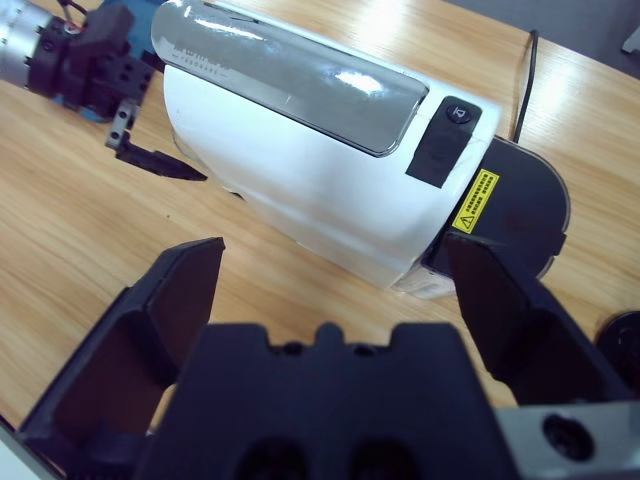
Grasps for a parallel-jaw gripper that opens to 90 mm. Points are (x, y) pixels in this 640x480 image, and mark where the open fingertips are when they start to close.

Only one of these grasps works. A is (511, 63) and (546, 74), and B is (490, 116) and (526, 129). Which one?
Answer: A

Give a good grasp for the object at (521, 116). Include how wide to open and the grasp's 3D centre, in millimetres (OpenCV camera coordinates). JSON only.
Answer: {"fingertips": [[517, 77], [537, 81]], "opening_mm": 27, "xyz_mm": [264, -232, 389]}

